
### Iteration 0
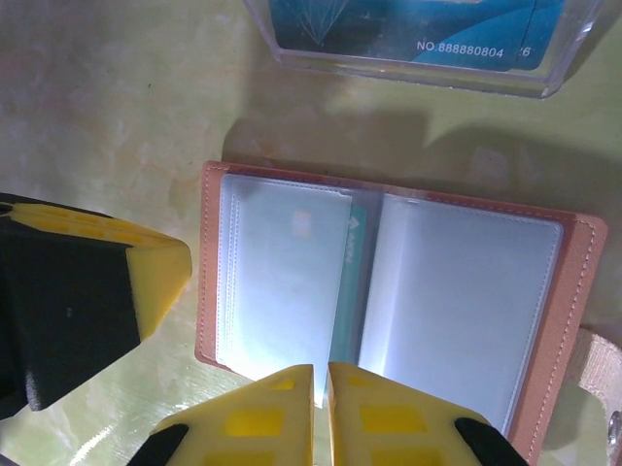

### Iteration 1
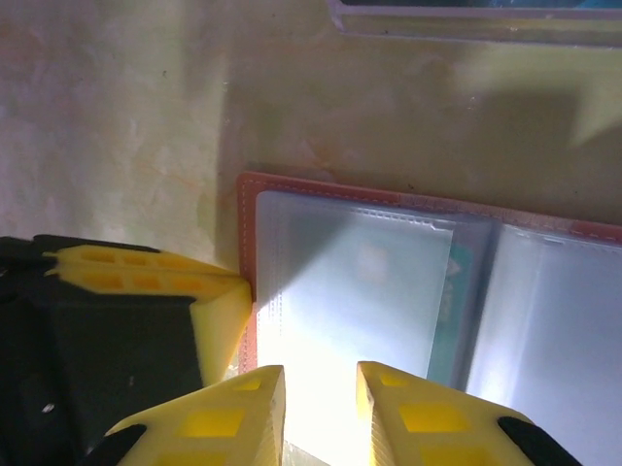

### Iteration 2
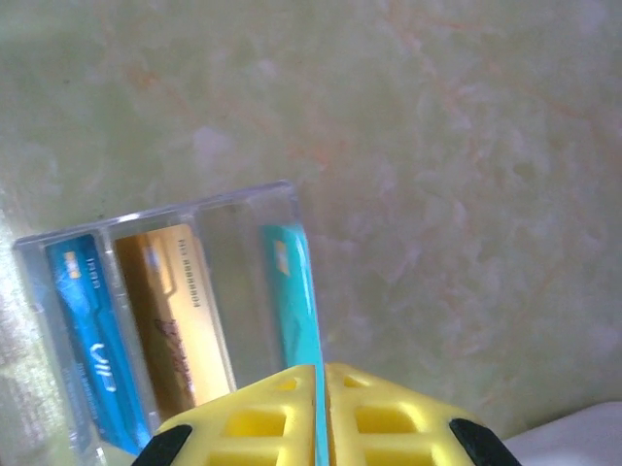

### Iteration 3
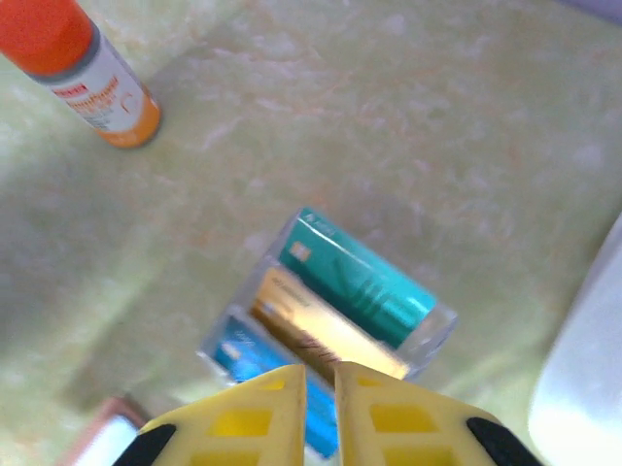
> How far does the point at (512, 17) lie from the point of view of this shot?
0.309 m
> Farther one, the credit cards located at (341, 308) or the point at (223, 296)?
the point at (223, 296)
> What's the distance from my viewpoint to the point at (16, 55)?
0.209 m
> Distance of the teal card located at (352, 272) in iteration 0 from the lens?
0.151 m
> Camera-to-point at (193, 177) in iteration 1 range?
0.148 m
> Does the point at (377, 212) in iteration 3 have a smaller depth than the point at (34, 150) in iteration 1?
no
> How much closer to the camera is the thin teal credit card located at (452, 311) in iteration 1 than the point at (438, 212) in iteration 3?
0.168 m
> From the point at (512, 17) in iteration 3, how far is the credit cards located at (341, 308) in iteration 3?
0.282 m
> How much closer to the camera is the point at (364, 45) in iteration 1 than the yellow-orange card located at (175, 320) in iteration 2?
0.038 m
